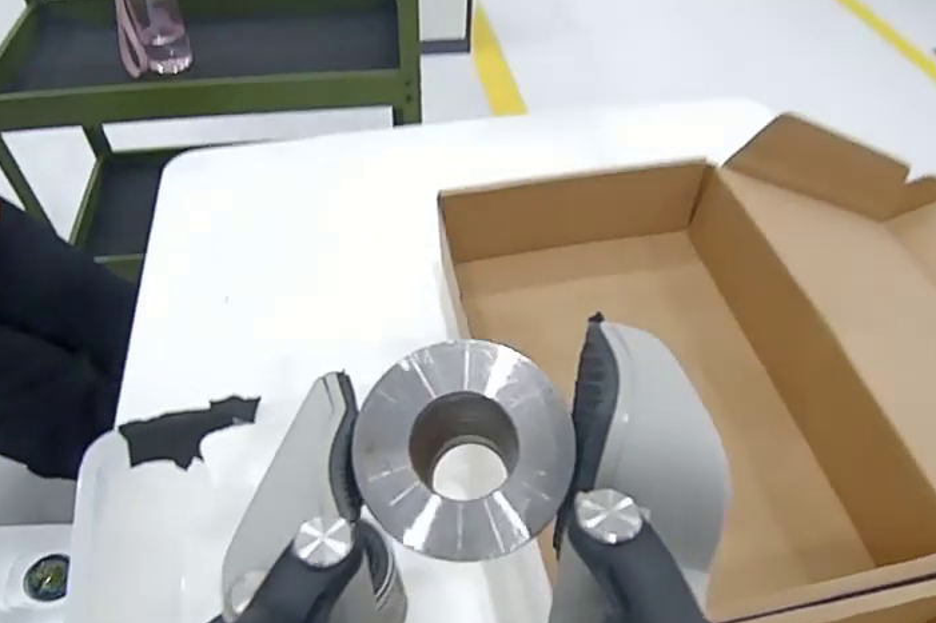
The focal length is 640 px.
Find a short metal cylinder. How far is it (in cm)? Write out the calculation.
Position in the image: (453, 395)
Edges: (353, 450), (573, 450)
Size in the image = 573 - 353 = 220 px
Actual size ≈ 3.8 cm
Distance = focal length · actual size / size in the image = 640 · 3.8 / 220 = 11.1 cm
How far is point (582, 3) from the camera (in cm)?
196.5
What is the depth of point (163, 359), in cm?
44.3
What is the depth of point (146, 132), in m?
1.452
